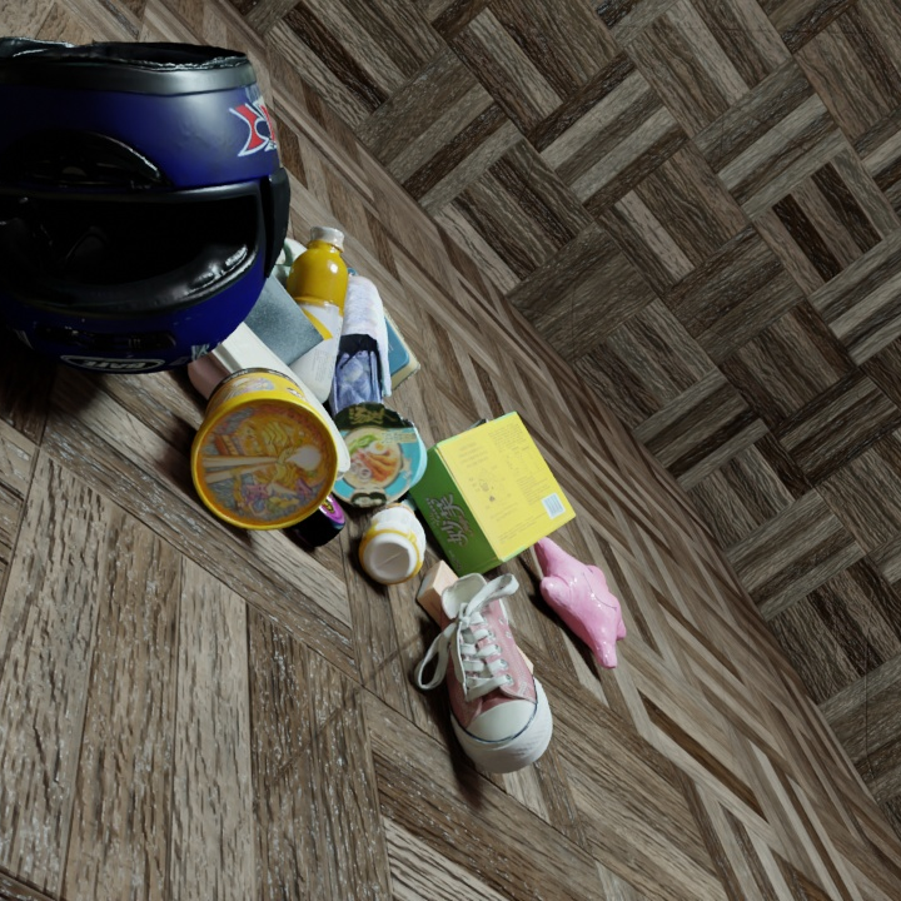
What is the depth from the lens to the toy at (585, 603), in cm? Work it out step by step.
Edges: (538, 541), (622, 639)
Actual size parallel to the image plane ≈ 17.7 cm
Apparent size = √((622 - 538)² + (639 - 541)²) = 129 px
Focal length ≈ 1150 px
Depth = focal length × actual size / apparent size = 1150 × 17.7 / 129 = 157.8 cm
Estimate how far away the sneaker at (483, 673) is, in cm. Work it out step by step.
Edges: (453, 580), (503, 774)
Actual size parallel to the image plane ≈ 18.3 cm
Apparent size = √((503 - 453)² + (774 - 580)²) = 200 px
Depth = focal length × actual size / apparent size = 1150 × 18.3 / 200 = 105.2 cm
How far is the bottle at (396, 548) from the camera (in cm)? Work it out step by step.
Edges: (393, 504), (393, 584)
Actual size parallel to the image plane ≈ 8.0 cm
Apparent size = 584 - 504 = 80 px
Depth = focal length × actual size / apparent size = 1150 × 8.0 / 80 = 115.0 cm
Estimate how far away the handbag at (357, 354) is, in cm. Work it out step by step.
Edges: (355, 275), (333, 416)
Actual size parallel to the image plane ≈ 16.9 cm
Apparent size = √((355 - 333)² + (416 - 275)²) = 143 px
Depth = focal length × actual size / apparent size = 1150 × 16.9 / 143 = 135.9 cm
